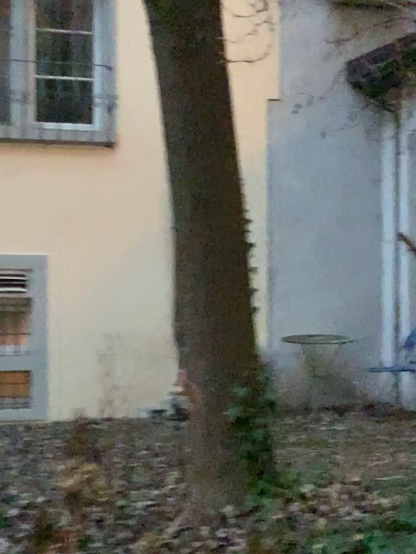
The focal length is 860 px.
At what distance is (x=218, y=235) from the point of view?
3732 millimetres

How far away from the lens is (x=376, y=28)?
152 inches

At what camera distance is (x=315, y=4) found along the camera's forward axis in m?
3.67

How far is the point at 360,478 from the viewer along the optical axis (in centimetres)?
362

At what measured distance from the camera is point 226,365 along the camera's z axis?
3688 mm

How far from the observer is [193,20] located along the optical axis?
3.60 m

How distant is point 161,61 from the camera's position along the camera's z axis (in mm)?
3711

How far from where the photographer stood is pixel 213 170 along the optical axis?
3.72 metres
